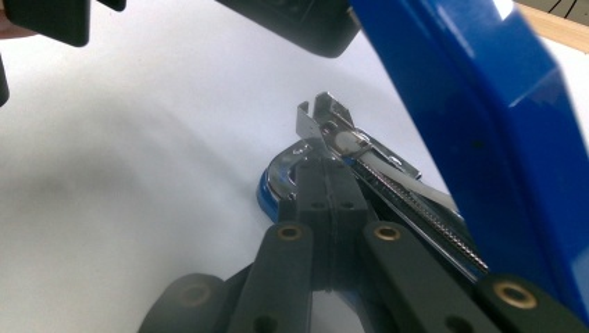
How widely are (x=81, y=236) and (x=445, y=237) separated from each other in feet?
0.445

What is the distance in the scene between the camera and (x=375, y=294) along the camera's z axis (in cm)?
6.2

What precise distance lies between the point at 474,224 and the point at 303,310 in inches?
2.06

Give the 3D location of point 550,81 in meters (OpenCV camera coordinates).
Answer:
(0.048, -0.016, 0.056)

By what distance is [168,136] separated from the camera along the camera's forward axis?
0.517 ft

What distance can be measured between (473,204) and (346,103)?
11.4cm

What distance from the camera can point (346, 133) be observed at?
0.102 metres

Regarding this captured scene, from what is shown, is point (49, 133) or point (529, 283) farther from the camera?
point (49, 133)

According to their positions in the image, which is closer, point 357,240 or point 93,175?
point 357,240

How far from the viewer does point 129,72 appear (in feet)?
0.628

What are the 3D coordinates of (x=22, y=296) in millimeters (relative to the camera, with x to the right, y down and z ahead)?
(-98, 47, 109)

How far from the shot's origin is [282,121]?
16.5cm

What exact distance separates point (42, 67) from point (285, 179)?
0.639 feet

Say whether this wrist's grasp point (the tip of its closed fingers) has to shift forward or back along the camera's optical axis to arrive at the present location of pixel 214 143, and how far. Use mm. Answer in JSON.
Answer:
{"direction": "forward", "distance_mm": 42}

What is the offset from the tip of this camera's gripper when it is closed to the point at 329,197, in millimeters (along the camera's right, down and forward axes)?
(0, 1, -37)

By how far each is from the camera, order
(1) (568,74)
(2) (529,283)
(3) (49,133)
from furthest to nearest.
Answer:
1. (1) (568,74)
2. (3) (49,133)
3. (2) (529,283)

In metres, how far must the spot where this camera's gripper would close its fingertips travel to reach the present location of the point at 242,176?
0.044

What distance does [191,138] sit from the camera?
157mm

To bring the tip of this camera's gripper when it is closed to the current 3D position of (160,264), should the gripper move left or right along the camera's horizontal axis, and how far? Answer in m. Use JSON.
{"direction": "left", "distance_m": 0.061}

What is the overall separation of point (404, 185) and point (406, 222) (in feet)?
0.039

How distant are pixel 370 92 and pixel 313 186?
0.117 meters

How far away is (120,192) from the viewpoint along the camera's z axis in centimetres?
13.7

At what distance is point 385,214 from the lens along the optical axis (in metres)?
0.092

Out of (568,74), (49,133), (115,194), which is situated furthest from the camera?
(568,74)

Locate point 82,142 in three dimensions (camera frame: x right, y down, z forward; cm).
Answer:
(-10.9, -1.2, 15.5)

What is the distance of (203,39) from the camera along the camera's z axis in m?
0.216

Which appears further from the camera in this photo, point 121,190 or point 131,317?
point 121,190
